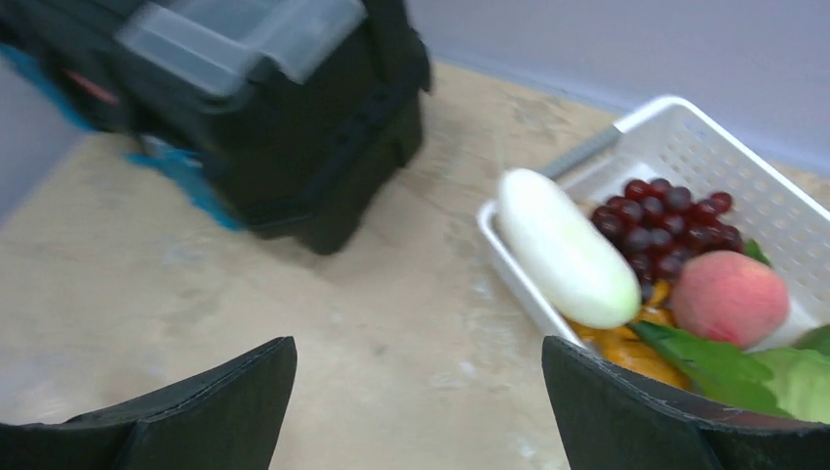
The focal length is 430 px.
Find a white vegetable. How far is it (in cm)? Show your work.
Position in the image: (580, 273)
Edge pixels: (499, 183), (624, 322)
Size in pixels = sqrt((624 - 499)^2 + (322 - 183)^2) = 187 px
Actual size ≈ 13.0 cm
Distance from the camera = focal length * actual size / size in pixels = 430 * 13.0 / 187 = 29.9 cm
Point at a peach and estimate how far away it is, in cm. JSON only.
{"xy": [730, 296], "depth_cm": 29.9}
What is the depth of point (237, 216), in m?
0.319
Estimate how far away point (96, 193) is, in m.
0.491
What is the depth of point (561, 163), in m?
0.341
